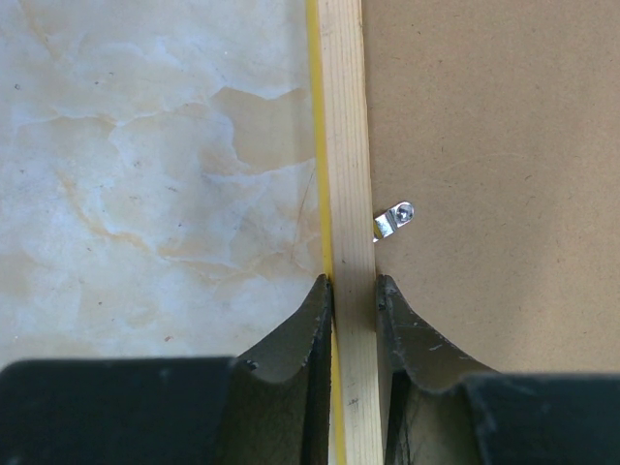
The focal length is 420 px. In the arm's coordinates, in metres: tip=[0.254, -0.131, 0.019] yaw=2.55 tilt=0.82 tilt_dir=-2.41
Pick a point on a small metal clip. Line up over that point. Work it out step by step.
Small metal clip: at (391, 220)
Going straight down, the gripper lands at: (357, 286)
Gap right in the picture ~ 0.016 m
Gap up in the picture ~ 0.023 m
Picture right, in the arm's axes = (cos(yaw), sin(yaw)) = (cos(2.55), sin(2.55)) = (-0.830, 0.558)
Picture up, in the arm's axes = (-sin(yaw), cos(yaw)) = (-0.558, -0.830)
Move = gap right * picture right + gap up * picture up = 0.016 * (-0.830, 0.558) + 0.023 * (-0.558, -0.830) = (-0.026, -0.010) m
New position = tip + move = (0.254, -0.131) + (-0.026, -0.010) = (0.228, -0.141) m
Length of the move = sqrt((-0.026)**2 + (-0.010)**2) = 0.028 m
Lined up to begin with (within 0.02 m)? 0.028 >= 0.02, so no
